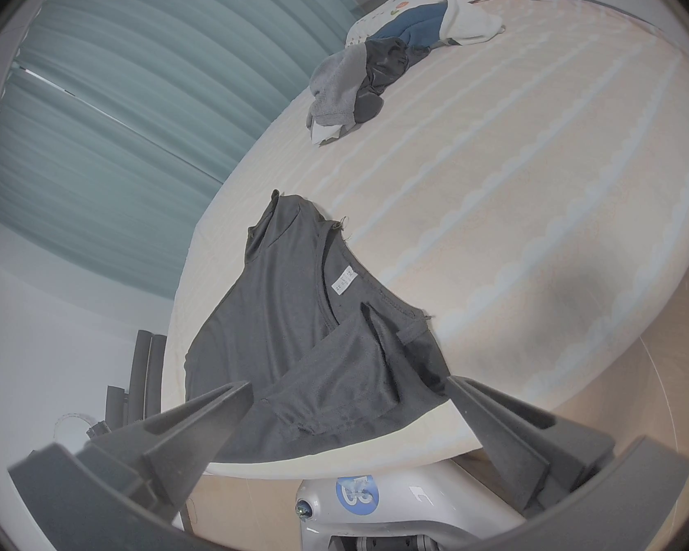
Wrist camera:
Q: I'm trying to figure out how much farther back the surface at (164, 224) is than the surface at (213, 307). Any idea in cm? Tell me briefly.
A: Estimated 105 centimetres.
Q: Let me check the distance from the surface at (499, 238) to the surface at (213, 307). Report lengths in cm. Tell me briefly.
A: About 59 centimetres, straight-line.
Q: Which is nearest the camera out of the surface at (300, 122) and the surface at (361, 388)? Tell me briefly.
A: It looks like the surface at (361, 388) is nearer.
